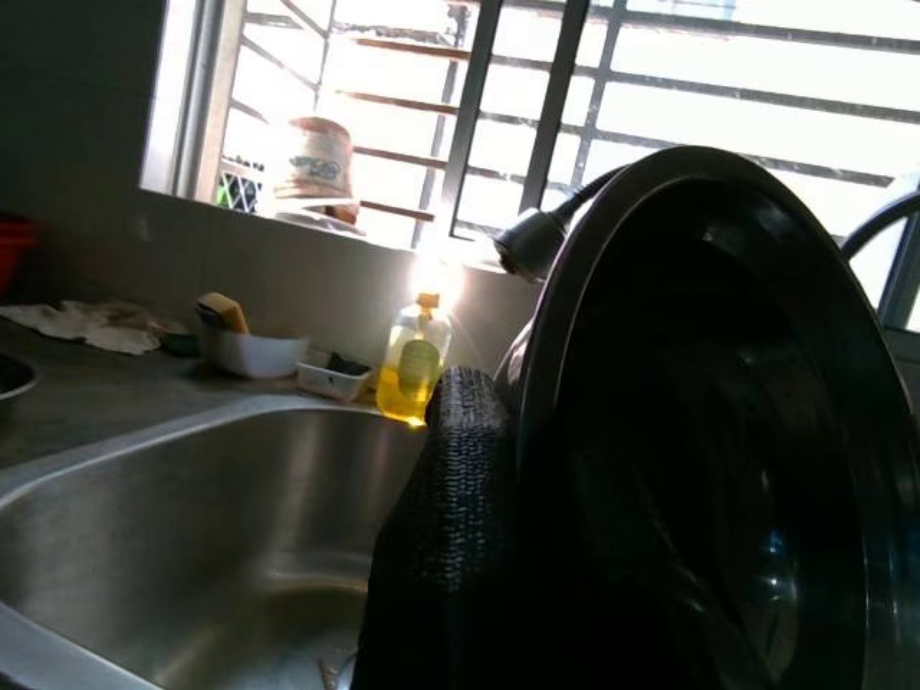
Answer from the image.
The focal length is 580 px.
Query: Does the yellow soap bottle at (420,334) stretch wider than 0.2 m? (Y/N)
Result: N
Query: The bowl at (245,355) is how far from the camera?
Result: The depth is 0.658 m.
Query: Along whichever side is longest, how long is the yellow soap bottle at (420,334)?
Result: It's 0.148 m long.
Query: Compute the depth of the yellow soap bottle at (420,334) in camera coordinates.
Result: Close to 0.660 m.
